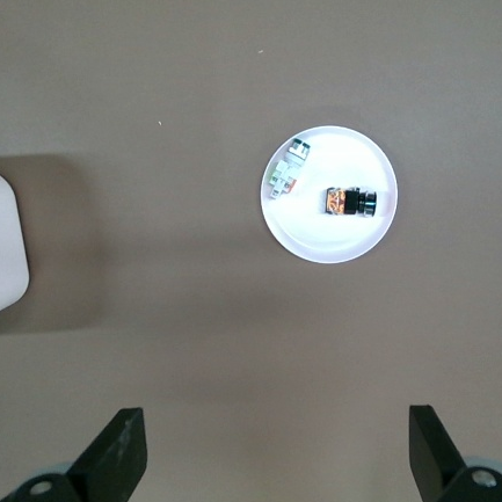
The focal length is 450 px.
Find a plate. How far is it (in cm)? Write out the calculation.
Location: (346, 160)
Edges: (261, 194), (397, 194)
Apparent span = 397 − 261 = 136 px
True span ≈ 18.4 cm
Depth = focal length × true span / apparent span = 450 × 18.4 / 136 = 60.9 cm
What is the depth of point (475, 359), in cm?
65.4
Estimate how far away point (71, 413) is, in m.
0.691
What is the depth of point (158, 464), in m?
0.700
